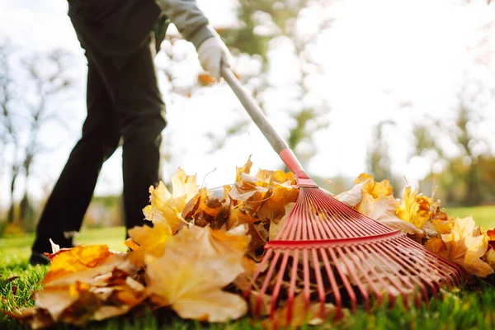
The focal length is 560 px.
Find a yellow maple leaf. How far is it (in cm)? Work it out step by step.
Location: (198, 275)
Edges: (145, 261), (245, 302)
Span in pixels = √((245 - 145)² + (302 - 261)²) = 108 px
True span ≈ 18.5 cm
Distance = focal length · true span / span in pixels = 560 · 18.5 / 108 = 95.9 cm
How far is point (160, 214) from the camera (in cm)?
120.2
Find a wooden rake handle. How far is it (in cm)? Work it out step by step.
Location: (266, 128)
Edges: (222, 66), (309, 186)
Span in pixels = √((309 - 222)² + (186 - 66)²) = 148 px
True span ≈ 37.7 cm
Distance = focal length · true span / span in pixels = 560 · 37.7 / 148 = 142.6 cm
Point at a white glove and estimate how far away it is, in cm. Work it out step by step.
Location: (214, 55)
Edges: (210, 37), (217, 79)
Span in pixels = √((217 - 210)² + (79 - 37)²) = 43 px
True span ≈ 12.3 cm
Distance = focal length · true span / span in pixels = 560 · 12.3 / 43 = 160.2 cm
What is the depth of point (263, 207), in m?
1.207
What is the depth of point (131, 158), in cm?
163.9
